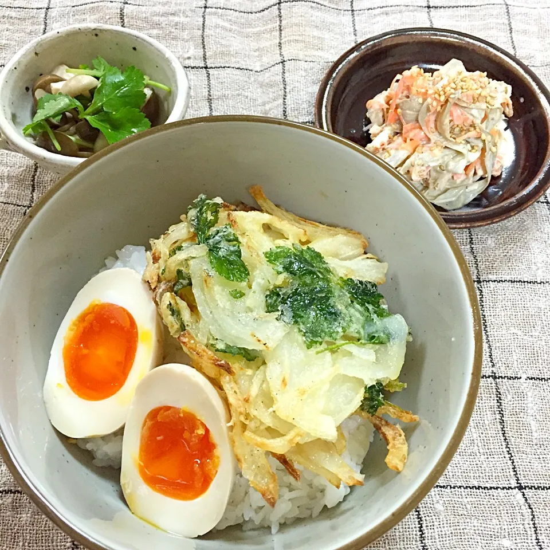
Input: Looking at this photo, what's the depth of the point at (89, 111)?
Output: 31.0 cm.
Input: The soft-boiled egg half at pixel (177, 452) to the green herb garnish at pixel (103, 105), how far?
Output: 13.9 cm.
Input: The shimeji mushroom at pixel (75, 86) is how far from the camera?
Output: 31.4 cm.
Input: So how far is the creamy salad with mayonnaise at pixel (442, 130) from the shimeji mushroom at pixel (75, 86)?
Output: 15.1 cm.
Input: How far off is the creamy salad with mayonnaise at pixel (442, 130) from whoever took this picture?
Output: 34.5 cm.
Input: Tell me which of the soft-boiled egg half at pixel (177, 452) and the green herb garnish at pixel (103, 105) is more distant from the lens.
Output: The green herb garnish.
